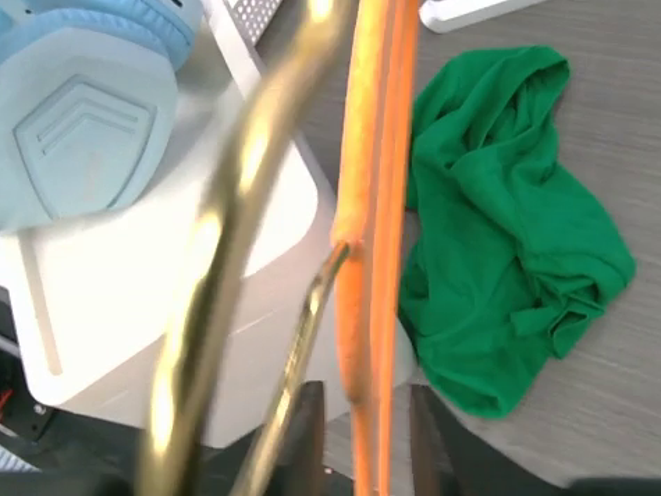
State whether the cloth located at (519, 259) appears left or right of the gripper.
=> Right
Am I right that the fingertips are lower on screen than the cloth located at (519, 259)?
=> Yes
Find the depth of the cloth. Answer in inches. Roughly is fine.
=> About 18 inches
